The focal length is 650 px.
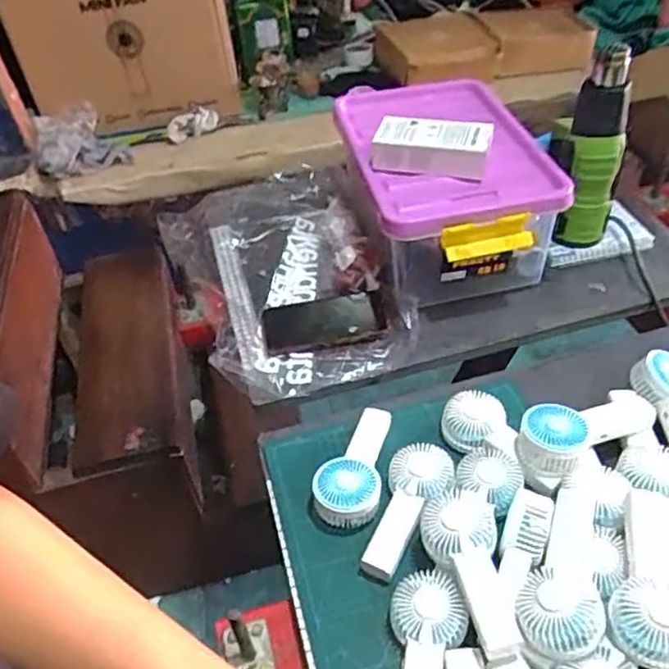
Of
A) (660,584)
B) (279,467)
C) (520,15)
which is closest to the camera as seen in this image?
(660,584)

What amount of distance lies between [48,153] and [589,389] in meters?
1.43

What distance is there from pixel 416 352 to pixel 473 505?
0.877 ft

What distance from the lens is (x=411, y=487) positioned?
0.63 m

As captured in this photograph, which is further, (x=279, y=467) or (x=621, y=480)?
(x=279, y=467)

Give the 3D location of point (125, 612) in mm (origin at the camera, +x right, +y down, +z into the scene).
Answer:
(-125, 166, 387)

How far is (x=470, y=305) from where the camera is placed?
86.9 centimetres

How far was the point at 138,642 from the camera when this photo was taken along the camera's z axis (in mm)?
374

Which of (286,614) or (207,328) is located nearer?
(286,614)

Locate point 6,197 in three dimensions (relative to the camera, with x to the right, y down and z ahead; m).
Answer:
(-0.773, -0.321, 1.525)

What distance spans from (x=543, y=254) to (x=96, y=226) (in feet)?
4.00

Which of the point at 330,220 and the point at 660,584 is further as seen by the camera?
the point at 330,220

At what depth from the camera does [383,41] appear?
73.94 inches

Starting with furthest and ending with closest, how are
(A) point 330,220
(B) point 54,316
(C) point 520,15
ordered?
(C) point 520,15 → (B) point 54,316 → (A) point 330,220

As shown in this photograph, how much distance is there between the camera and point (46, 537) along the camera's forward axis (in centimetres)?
39.8

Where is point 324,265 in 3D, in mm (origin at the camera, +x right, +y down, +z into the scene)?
(-15, -101, 945)

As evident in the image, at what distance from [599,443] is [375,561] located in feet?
0.82

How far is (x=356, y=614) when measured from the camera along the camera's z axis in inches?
22.58

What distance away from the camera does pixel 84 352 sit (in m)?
1.44

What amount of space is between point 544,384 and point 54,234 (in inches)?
52.90

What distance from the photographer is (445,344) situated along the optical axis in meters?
0.82

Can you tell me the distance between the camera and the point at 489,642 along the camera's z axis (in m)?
0.51

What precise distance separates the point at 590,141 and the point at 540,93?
113.2 cm
